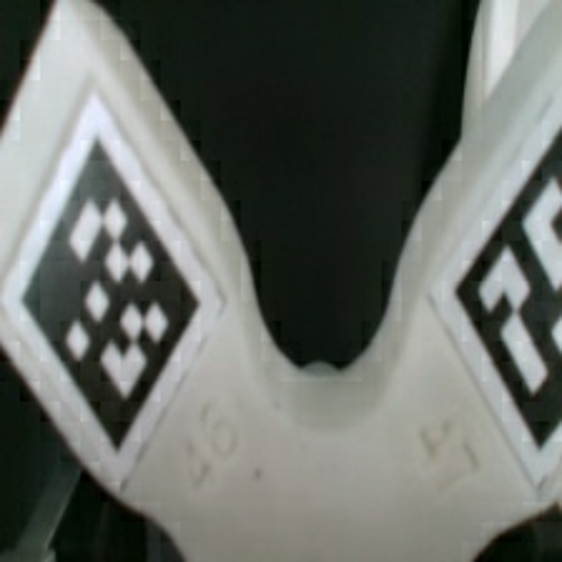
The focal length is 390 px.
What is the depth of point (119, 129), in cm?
5.2
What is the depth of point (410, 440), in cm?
5.6
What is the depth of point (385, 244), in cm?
11.5
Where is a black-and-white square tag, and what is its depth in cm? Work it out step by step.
Pixel: (104, 284)
Opposite edges: (23, 336), (187, 239)
Size in pixels = sqrt((187 - 23)**2 + (336 - 239)**2) = 191 px
True size ~ 2.5 cm
Depth = focal length * true size / size in pixels = 390 * 2.5 / 191 = 5.1 cm
